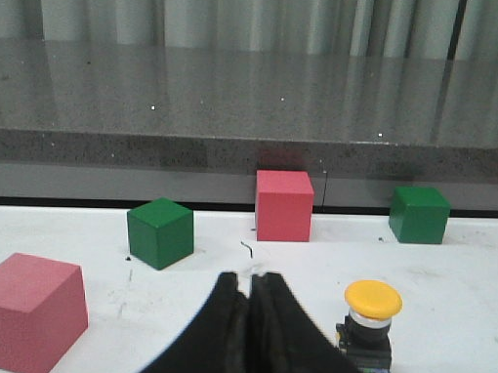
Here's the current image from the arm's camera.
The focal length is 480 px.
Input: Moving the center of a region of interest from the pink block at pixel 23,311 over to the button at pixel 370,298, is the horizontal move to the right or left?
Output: right
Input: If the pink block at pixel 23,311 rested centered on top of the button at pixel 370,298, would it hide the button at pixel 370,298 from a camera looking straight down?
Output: yes
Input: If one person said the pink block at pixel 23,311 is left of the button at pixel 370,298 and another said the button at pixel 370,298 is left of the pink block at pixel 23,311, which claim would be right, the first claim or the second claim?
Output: the first claim
